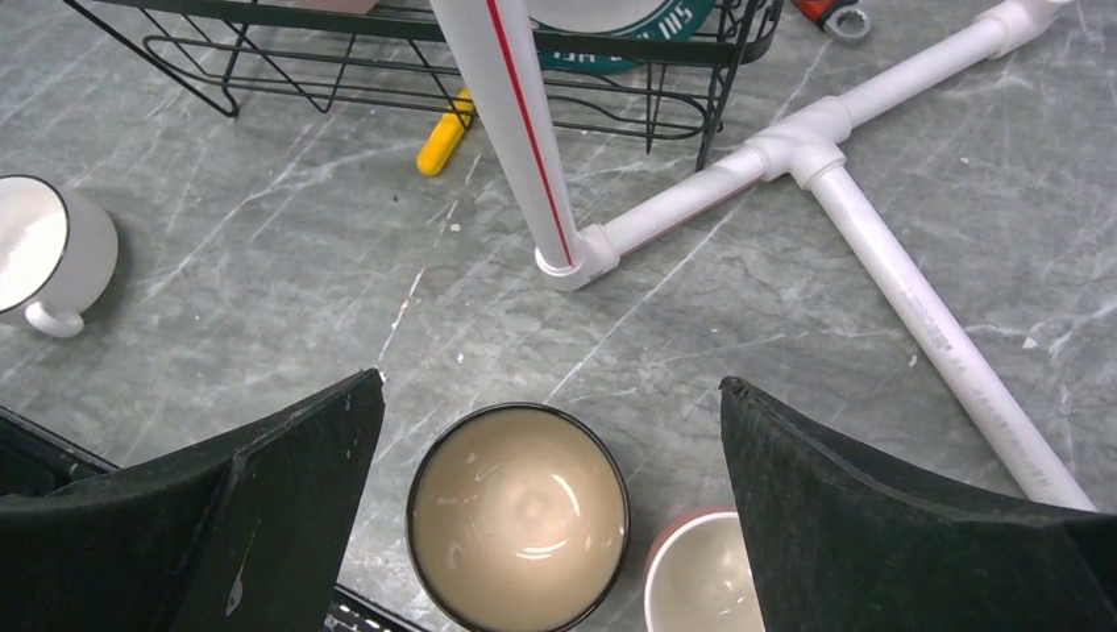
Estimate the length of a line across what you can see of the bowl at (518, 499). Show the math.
True size ≈ 12.2 cm
Edge pixels: (406, 517), (628, 517)
Apparent size = 628 − 406 = 222 px
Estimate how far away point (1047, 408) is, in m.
0.357
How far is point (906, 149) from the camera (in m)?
0.408
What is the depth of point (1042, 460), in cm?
32.7
